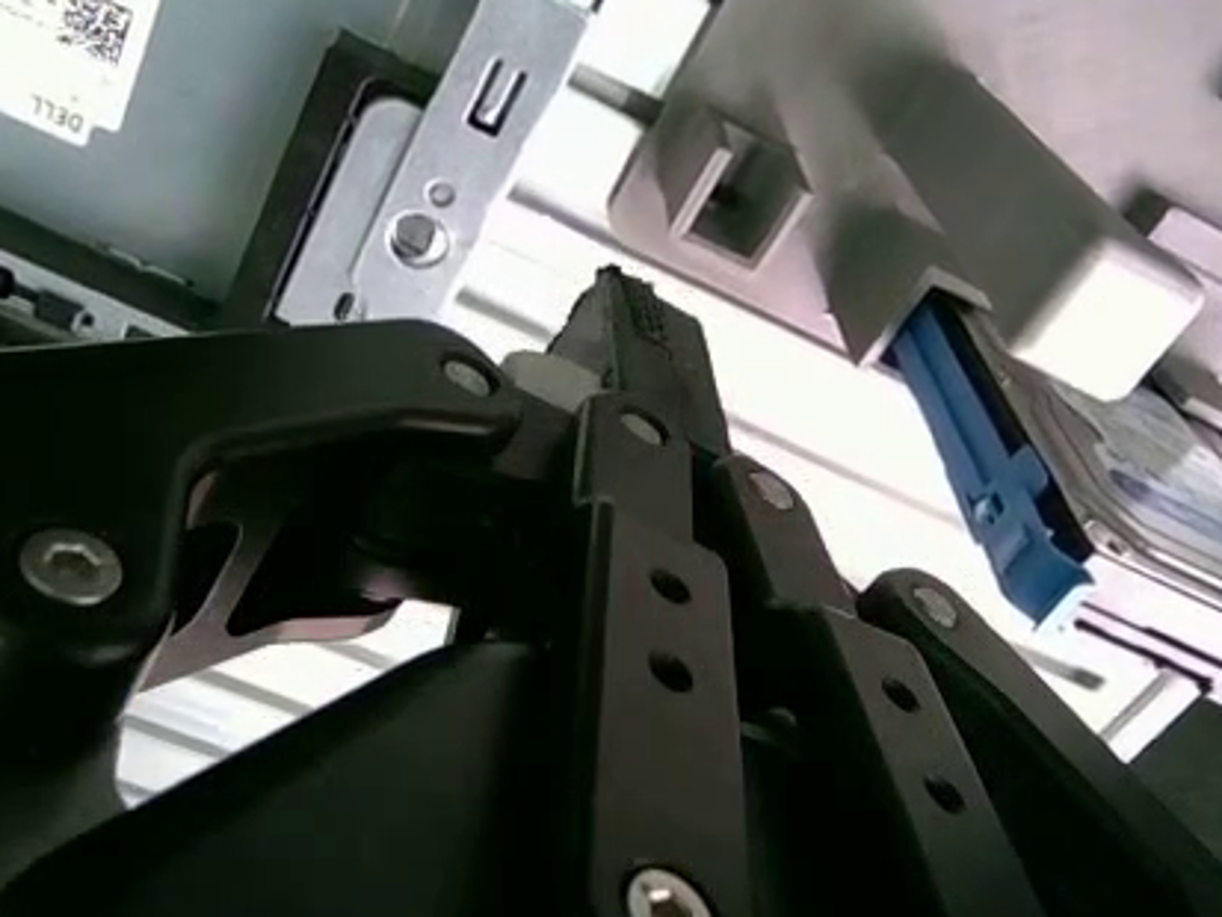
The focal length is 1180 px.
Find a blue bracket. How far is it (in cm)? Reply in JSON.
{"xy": [1001, 483], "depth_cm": 26.4}
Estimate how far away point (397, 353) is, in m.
0.11
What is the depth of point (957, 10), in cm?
32.6
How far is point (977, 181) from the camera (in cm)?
28.0
